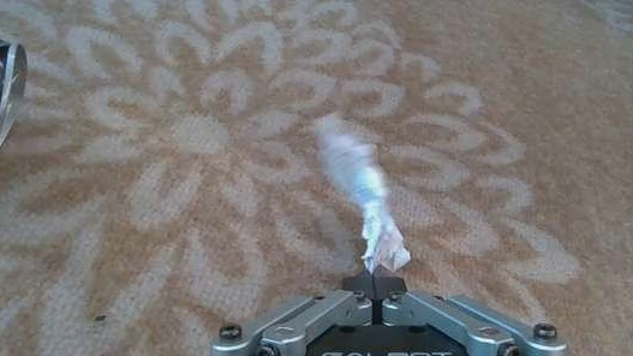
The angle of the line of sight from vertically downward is 44 deg.
